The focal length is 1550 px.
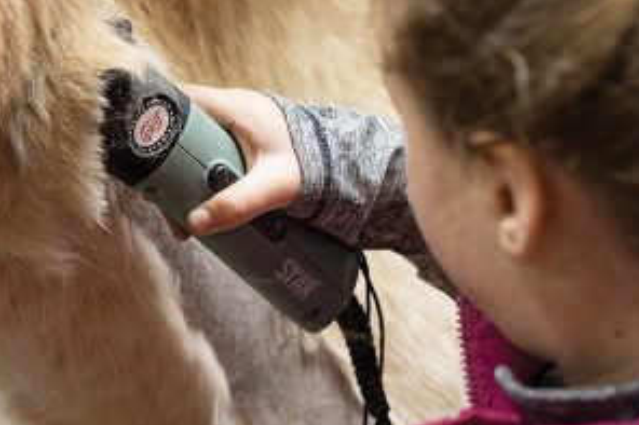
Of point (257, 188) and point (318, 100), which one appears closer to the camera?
point (257, 188)

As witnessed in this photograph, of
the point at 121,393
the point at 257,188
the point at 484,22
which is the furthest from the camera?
the point at 121,393

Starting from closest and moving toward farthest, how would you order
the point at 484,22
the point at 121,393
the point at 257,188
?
the point at 484,22 < the point at 257,188 < the point at 121,393

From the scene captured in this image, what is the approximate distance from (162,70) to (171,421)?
29cm

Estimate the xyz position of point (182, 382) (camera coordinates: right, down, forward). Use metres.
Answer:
(-0.10, 0.12, 1.08)

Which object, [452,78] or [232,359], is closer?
[452,78]

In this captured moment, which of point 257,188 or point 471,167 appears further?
point 257,188

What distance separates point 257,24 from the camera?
3.52 ft

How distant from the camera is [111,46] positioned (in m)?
0.90

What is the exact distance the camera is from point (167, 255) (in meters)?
1.06

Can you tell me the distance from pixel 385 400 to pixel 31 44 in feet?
1.22

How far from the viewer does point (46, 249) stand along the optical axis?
95cm

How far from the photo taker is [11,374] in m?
1.05

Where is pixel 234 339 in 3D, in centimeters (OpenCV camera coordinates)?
(-6, 9, 112)

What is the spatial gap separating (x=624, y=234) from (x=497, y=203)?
0.06 meters

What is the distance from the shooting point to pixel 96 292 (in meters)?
1.01

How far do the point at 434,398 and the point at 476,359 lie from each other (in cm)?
29

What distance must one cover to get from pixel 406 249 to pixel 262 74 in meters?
0.17

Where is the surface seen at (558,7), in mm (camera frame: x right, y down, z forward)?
(102, -88, 671)

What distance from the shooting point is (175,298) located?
107 centimetres

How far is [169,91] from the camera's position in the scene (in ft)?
2.94

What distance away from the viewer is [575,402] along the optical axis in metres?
0.74

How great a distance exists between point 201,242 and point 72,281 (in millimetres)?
93
